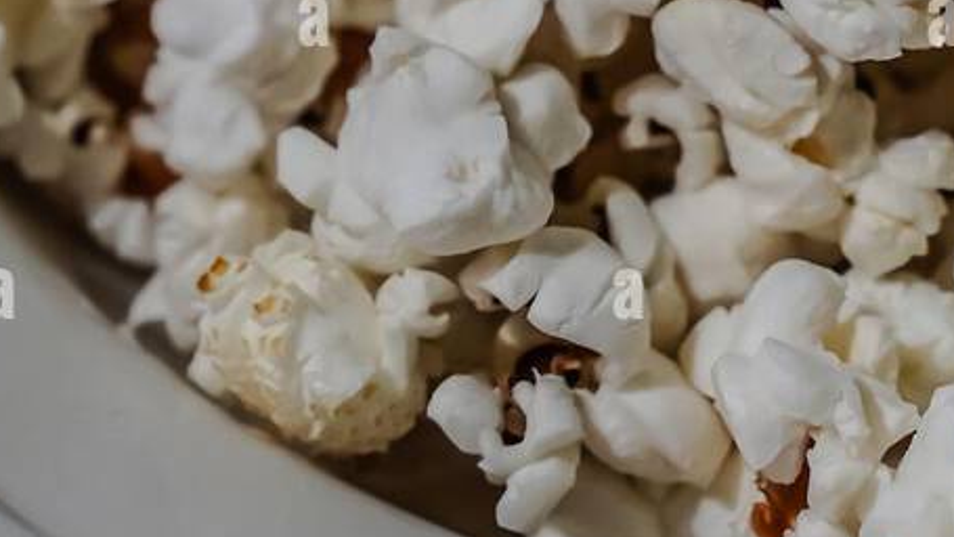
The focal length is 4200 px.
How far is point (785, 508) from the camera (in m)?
0.372
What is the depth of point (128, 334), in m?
0.400
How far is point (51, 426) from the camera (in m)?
0.386
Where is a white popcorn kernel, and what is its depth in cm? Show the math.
Pixel: (437, 156)
Opposite edges: (294, 196), (583, 118)
Size in pixels = √((583 - 294)² + (196 - 118)²) = 299 px
Real size ≈ 2.7 cm
Depth = focal length · real size / size in pixels = 4200 · 2.7 / 299 = 37.9 cm
